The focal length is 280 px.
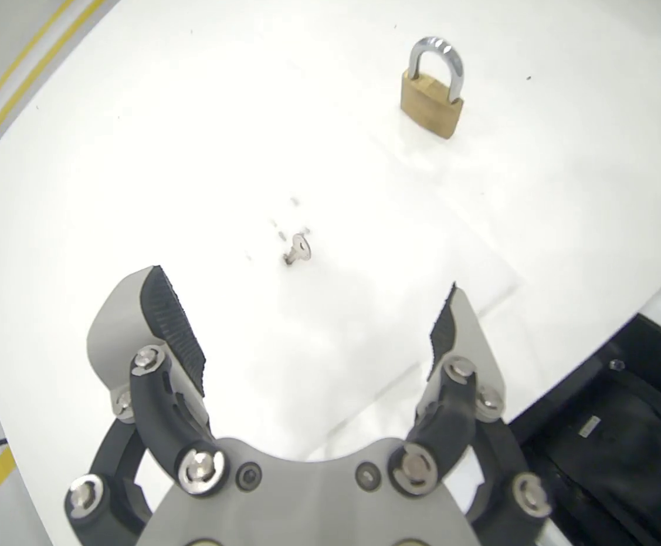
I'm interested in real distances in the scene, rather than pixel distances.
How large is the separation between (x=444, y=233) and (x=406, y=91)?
0.104m

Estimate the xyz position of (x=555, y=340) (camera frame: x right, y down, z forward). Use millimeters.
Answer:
(138, 41, 171)

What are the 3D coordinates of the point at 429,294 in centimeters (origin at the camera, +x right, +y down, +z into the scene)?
(6.6, 1.4, 18.9)

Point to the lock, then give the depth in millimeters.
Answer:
(434, 98), 182 millimeters

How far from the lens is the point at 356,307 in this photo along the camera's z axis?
196mm

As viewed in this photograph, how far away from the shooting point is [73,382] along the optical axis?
23.6 centimetres

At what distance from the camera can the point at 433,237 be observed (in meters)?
0.195

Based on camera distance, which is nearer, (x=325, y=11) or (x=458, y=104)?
(x=458, y=104)

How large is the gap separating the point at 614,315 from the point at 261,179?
0.261m

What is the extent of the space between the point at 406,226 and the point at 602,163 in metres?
0.136

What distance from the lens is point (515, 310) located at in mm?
178

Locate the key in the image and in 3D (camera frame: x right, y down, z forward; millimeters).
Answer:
(298, 249), at (-24, -17, 207)

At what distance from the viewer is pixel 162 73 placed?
27.2cm

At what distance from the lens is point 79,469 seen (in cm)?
21.9

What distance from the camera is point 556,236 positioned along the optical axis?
0.181 metres

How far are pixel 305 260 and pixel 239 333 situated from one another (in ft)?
0.247

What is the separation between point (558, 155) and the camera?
19.0 cm

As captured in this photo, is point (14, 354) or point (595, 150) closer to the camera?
point (595, 150)
